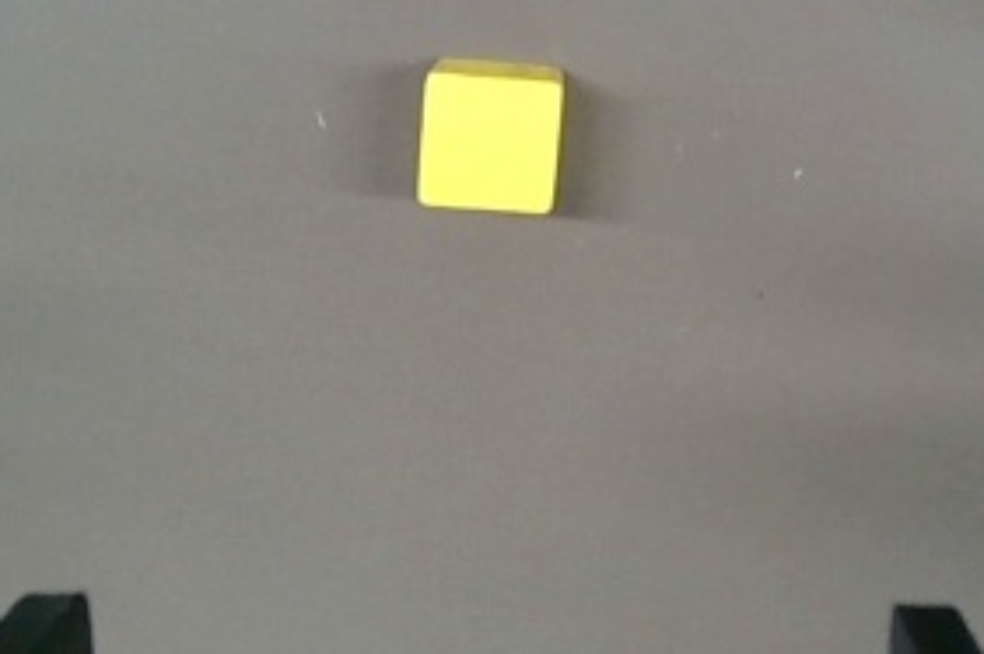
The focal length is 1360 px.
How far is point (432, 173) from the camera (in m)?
0.495
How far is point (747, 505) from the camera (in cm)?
57.4
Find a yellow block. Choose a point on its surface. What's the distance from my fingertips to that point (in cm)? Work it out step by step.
Where the fingertips would meet: at (504, 638), depth ≈ 16.4 cm
Yellow block: at (488, 113), depth ≈ 49.2 cm
Ahead = object depth − fingertip depth = 49.2 − 16.4 = 32.8 cm
Right of the fingertips ≈ -2.7 cm
Down from the fingertips ≈ -7.1 cm
Straight-line distance = √(ahead² + right² + down²) = √(32.8² + (-2.7)² + (-7.1)²) = 33.7 cm
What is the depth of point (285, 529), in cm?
57.8
